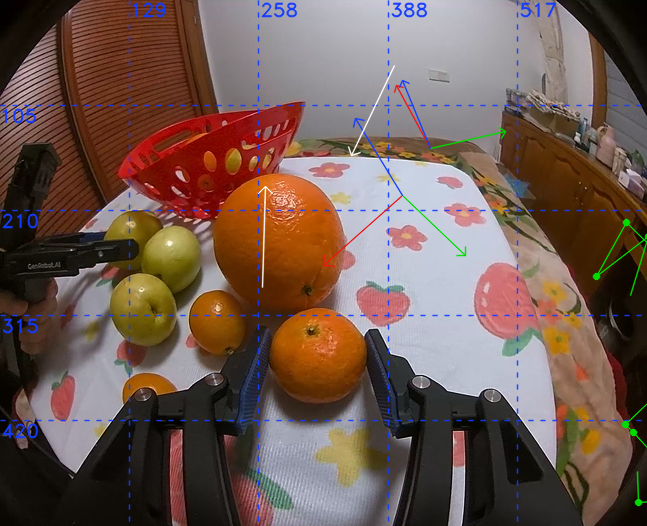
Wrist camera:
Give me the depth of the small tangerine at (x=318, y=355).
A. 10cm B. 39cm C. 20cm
A. 10cm
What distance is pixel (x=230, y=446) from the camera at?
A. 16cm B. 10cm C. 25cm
B. 10cm
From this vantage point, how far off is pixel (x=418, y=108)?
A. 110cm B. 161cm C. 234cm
B. 161cm
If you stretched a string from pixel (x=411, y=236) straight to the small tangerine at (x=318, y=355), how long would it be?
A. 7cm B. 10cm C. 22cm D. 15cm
D. 15cm
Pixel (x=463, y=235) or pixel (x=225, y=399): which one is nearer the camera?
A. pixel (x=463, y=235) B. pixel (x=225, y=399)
B. pixel (x=225, y=399)
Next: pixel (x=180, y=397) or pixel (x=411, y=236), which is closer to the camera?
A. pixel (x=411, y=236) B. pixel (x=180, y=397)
B. pixel (x=180, y=397)
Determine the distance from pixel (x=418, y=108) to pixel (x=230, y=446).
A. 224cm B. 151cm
A. 224cm
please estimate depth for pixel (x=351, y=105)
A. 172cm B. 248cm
A. 172cm
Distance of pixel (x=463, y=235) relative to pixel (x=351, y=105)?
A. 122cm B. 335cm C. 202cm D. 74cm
C. 202cm
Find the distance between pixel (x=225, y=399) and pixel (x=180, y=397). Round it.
2cm
